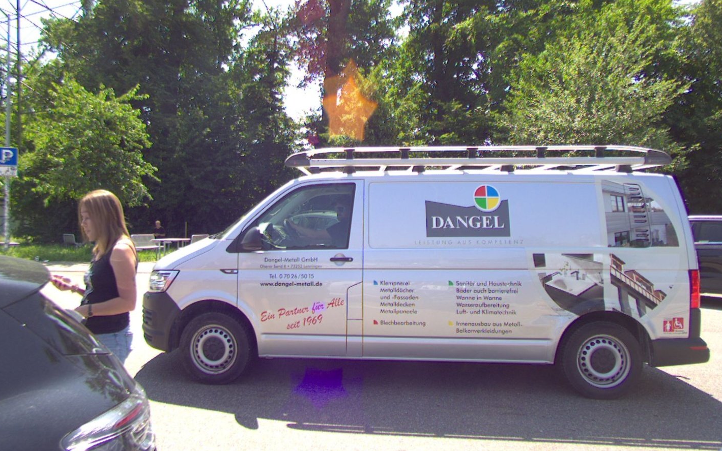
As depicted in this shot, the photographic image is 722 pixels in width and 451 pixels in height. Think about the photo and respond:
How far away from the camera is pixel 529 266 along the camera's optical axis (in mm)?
4454

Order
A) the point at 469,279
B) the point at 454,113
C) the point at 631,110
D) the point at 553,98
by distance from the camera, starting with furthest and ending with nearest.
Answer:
the point at 454,113
the point at 553,98
the point at 631,110
the point at 469,279

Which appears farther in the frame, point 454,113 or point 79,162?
point 454,113

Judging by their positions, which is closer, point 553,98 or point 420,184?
point 420,184

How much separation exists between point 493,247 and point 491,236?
116mm

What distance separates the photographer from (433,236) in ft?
14.9

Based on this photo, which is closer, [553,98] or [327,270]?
[327,270]

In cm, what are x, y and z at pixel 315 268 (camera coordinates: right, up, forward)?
(-41, -37, 447)

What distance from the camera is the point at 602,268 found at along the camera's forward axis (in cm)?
451

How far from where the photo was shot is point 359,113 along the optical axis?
18367 mm

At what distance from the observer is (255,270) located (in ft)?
14.6

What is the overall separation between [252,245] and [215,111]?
1047 inches

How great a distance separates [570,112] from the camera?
1783 cm

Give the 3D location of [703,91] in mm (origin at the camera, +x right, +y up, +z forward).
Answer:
(14321, 5445, 22704)

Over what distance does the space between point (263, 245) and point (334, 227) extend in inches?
28.5

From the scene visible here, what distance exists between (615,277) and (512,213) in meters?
0.97

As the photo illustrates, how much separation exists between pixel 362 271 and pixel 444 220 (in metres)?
0.85

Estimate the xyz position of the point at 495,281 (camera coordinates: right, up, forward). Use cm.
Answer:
(114, -46, 446)

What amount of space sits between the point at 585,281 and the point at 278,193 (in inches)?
108

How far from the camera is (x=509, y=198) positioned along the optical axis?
4.58m

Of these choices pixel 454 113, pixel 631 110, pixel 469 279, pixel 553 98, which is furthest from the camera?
pixel 454 113

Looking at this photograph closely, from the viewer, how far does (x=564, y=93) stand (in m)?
18.3

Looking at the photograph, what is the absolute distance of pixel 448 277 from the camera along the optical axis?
14.6 ft
